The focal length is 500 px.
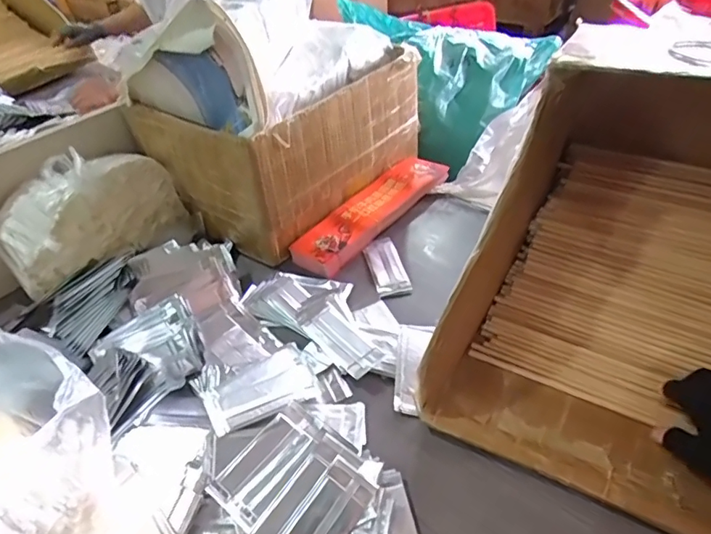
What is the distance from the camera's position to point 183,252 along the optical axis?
0.73 m

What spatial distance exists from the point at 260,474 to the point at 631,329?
17.17 inches

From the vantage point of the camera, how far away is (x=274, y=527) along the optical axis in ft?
1.51

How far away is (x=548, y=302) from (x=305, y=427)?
327 millimetres

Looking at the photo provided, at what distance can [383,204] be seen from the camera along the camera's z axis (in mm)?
832

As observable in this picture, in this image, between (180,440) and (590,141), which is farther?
(590,141)

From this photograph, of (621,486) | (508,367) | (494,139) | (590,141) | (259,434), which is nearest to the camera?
(621,486)

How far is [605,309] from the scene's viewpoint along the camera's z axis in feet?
1.94

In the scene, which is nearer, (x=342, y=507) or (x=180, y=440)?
(x=342, y=507)

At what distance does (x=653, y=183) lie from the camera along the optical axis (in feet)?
2.16

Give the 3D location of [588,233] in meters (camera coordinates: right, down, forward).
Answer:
(0.298, -0.043, 0.642)

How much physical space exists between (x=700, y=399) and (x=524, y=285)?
0.721 ft

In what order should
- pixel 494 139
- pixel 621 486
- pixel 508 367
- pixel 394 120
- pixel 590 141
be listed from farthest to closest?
pixel 494 139
pixel 394 120
pixel 590 141
pixel 508 367
pixel 621 486

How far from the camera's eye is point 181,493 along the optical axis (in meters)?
0.48

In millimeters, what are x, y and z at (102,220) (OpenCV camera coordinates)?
(-376, -69, 748)

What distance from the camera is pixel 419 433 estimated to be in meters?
0.54

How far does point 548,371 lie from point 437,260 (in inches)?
10.51

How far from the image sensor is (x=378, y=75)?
2.624 ft

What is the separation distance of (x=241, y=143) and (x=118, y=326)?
28.7 centimetres

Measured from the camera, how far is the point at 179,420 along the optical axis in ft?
1.81

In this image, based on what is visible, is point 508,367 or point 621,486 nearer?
point 621,486

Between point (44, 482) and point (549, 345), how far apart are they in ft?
1.84

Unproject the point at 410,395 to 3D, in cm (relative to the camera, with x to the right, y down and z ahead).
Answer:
(6.1, 14.4, 56.2)
